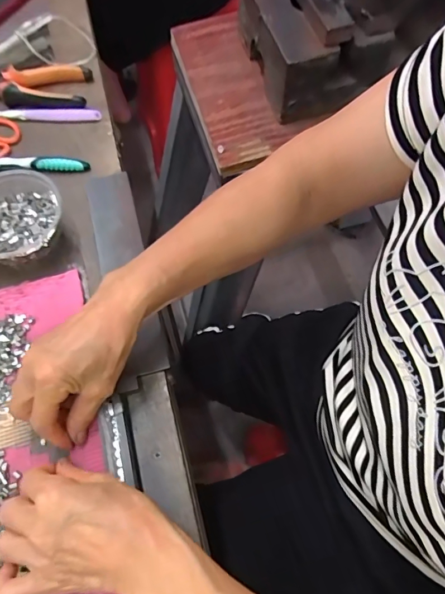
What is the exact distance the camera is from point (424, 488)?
256mm

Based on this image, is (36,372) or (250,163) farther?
(250,163)

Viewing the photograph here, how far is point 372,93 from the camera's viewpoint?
1.146ft

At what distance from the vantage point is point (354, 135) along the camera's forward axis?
345 mm

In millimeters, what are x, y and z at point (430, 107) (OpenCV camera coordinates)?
(128, -115, 294)

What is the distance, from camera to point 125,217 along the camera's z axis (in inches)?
18.25

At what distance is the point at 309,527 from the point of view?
0.521 metres

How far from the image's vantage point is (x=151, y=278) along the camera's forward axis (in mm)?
331

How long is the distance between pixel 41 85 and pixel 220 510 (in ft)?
2.017

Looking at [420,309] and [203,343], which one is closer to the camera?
[420,309]

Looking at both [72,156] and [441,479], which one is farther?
[72,156]

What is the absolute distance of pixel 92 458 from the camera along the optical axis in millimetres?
332

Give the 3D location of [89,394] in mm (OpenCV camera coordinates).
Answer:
(-104, 77, 311)

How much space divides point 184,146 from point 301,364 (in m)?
0.512

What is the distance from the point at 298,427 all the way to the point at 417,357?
338 millimetres

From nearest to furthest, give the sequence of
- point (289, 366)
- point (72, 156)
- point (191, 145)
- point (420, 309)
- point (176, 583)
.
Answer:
point (176, 583) → point (420, 309) → point (72, 156) → point (289, 366) → point (191, 145)

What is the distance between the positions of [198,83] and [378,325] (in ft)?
1.557

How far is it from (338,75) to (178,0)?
646 mm

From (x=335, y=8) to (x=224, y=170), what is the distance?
224 millimetres

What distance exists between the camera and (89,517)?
0.245 meters

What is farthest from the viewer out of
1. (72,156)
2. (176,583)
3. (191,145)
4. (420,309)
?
(191,145)

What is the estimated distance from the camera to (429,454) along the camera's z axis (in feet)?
0.854

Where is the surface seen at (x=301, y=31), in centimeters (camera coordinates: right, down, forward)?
(8.8, -30.5, 54.8)
